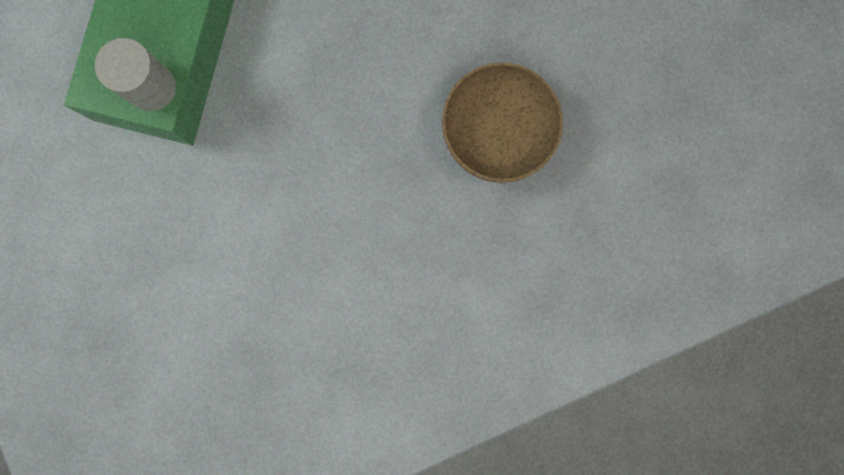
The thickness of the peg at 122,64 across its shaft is 1.3 inches.
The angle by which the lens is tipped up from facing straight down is 5 deg.
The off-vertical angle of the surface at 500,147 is 90 deg.
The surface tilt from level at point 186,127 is 90 deg.
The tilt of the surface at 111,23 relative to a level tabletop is 0 deg.
